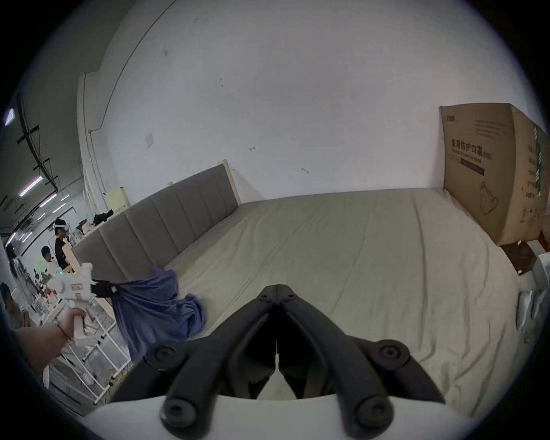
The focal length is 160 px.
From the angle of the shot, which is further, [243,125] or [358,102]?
[243,125]

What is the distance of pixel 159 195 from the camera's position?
2.370ft

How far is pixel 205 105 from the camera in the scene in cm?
100.0

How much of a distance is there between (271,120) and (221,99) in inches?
17.66

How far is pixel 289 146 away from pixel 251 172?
0.36 metres

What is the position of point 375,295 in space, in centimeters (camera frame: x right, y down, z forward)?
(24.2, 18.1, 31.5)

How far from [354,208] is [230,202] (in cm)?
87.1

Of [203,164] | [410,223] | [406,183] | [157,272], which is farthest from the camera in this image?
[203,164]

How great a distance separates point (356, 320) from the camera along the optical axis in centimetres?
28.2

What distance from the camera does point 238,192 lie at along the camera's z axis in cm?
129.8

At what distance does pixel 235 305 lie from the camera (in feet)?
1.35

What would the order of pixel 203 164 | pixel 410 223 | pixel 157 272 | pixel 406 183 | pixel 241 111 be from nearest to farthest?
pixel 410 223
pixel 157 272
pixel 406 183
pixel 241 111
pixel 203 164

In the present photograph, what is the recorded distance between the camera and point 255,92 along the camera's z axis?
83.6 centimetres

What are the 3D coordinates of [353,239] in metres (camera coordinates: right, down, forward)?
(0.274, 0.069, 0.527)

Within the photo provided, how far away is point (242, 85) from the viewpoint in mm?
834

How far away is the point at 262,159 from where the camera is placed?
107.3 centimetres

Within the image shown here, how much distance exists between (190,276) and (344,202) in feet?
2.68

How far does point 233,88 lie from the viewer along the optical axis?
34.03 inches

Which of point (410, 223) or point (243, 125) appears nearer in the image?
point (410, 223)

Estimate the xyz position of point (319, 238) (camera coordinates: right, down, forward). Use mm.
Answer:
(166, 69, 593)

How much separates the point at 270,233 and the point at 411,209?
663 millimetres

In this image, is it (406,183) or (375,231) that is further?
(406,183)

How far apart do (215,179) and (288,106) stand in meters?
0.69
